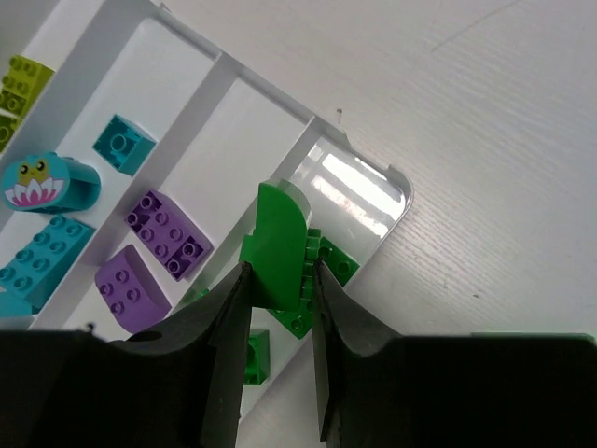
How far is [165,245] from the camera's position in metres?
0.255

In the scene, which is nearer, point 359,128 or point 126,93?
point 359,128

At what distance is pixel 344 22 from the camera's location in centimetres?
25.9

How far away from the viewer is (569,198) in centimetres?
22.1

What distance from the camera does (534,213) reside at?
0.225 metres

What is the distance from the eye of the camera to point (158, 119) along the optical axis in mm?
285

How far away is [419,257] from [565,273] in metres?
0.086

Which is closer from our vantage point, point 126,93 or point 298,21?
point 298,21

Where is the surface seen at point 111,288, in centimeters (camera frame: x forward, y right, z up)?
(26.1, -13.5, -4.3)

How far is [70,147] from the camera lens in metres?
0.302

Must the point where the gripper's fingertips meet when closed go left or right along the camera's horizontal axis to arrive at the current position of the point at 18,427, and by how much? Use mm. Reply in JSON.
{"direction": "left", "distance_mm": 16}

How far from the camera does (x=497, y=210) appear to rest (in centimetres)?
22.9

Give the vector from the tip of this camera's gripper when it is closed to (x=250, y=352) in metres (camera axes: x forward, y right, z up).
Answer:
(0.085, -0.025, -0.062)

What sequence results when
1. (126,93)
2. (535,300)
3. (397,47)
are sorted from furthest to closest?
(126,93)
(397,47)
(535,300)

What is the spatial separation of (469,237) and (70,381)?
0.237m

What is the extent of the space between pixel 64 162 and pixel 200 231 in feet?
0.366

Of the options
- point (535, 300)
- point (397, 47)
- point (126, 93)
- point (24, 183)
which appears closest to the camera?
point (535, 300)

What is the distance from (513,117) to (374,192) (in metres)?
0.099

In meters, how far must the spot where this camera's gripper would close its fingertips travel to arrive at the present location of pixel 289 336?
0.116

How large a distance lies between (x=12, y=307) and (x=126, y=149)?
14.4 cm

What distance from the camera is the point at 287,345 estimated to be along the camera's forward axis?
9.87 inches

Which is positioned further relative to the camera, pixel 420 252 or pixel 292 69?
pixel 292 69

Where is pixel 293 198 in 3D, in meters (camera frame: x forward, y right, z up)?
(0.130, -0.002, 0.011)

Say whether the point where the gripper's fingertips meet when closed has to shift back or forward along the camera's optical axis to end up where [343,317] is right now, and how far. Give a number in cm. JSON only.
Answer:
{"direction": "back", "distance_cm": 6.0}

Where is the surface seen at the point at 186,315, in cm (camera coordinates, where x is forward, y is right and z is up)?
(9.0, -2.8, -2.1)

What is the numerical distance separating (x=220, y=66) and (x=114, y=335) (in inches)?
8.53

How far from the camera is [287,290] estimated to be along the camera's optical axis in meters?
0.134
